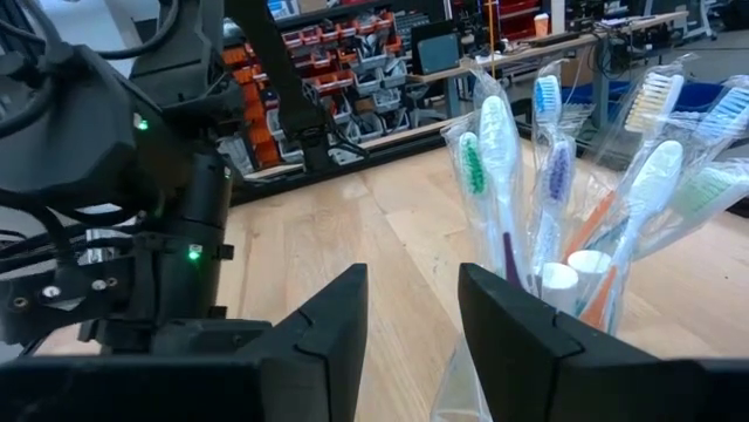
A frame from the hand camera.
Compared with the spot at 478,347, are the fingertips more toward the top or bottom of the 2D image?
Top.

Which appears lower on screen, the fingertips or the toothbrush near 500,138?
The fingertips.

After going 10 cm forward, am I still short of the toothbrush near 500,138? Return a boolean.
False

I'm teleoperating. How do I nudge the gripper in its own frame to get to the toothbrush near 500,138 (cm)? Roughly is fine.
Right by 4 cm, up by 3 cm, forward by 6 cm.

